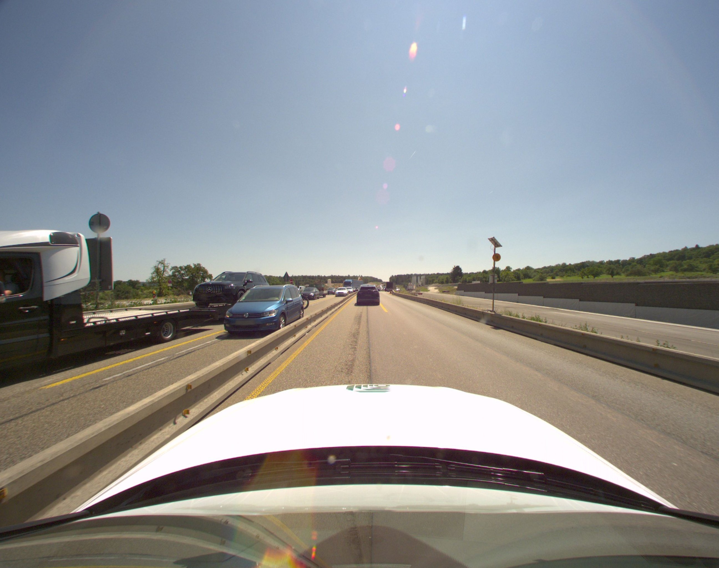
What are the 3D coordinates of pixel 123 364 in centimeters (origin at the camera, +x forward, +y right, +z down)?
(553, -495, 167)

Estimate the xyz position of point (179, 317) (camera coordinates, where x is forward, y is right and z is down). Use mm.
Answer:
(8416, -5797, 1074)

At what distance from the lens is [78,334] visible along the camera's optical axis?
5.34 metres

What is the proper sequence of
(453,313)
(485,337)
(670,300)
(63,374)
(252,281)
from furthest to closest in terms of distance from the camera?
(670,300), (453,313), (252,281), (485,337), (63,374)

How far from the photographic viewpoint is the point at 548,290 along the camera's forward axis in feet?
186

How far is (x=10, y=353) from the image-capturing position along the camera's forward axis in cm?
436

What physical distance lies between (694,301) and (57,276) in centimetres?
5117

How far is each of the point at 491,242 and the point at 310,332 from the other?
8768 mm

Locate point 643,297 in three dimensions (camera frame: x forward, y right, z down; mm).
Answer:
(36911, 38320, 2052)

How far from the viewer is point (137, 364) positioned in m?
5.44

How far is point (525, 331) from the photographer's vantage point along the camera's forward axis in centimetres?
856

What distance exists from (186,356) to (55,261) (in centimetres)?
291

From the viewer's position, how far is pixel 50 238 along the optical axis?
501cm

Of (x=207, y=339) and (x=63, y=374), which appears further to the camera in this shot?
(x=207, y=339)

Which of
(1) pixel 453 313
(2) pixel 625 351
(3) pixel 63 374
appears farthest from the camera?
(1) pixel 453 313

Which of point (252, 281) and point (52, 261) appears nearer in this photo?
point (52, 261)

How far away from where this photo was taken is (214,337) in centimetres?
842

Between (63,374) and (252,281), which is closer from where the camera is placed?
(63,374)

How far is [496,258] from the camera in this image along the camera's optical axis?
1168 centimetres

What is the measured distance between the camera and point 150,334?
731 centimetres

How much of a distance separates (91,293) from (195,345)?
2522 millimetres

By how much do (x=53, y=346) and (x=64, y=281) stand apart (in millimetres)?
1195

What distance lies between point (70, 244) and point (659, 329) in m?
37.5
